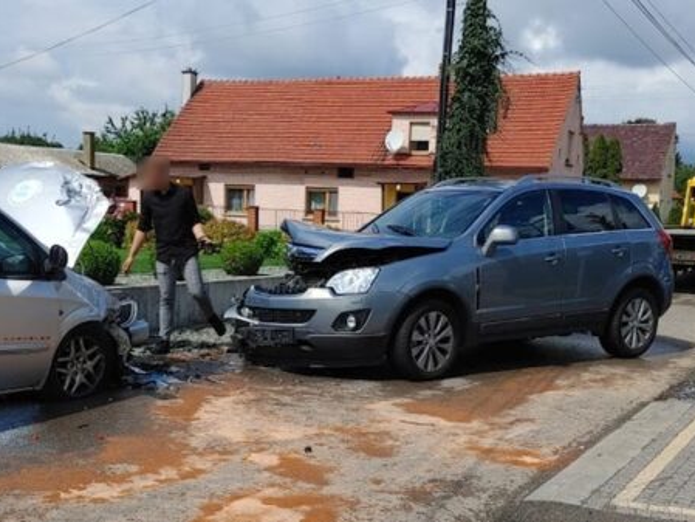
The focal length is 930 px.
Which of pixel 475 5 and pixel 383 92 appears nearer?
pixel 475 5

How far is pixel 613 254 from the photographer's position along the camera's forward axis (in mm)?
9329

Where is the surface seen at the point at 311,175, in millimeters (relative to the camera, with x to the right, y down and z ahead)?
(-1369, -3269, 35661)

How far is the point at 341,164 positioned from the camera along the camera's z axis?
34955mm

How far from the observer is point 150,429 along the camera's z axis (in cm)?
616

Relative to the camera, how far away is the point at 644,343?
32.0ft

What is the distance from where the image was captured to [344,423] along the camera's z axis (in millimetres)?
6469

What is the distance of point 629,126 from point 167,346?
59.8m

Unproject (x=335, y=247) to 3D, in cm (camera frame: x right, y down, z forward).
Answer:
(-10, -12, 783)

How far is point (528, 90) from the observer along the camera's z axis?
35389 mm

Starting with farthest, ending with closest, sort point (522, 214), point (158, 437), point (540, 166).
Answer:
point (540, 166) > point (522, 214) > point (158, 437)

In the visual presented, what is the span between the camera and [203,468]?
534 cm

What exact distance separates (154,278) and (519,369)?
16.0 feet

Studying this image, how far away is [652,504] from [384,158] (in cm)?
2999

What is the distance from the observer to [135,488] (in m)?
4.92

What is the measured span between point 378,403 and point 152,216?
3.13 m

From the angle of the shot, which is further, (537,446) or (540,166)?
(540,166)

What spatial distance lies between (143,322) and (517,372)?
11.4 ft

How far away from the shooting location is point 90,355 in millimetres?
6891

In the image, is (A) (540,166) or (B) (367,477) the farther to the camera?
(A) (540,166)

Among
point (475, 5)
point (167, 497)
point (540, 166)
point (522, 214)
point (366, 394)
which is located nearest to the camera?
point (167, 497)

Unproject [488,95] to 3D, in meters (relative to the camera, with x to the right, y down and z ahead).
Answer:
(2.62, -3.09, 17.44)

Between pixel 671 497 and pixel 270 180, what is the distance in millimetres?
31843
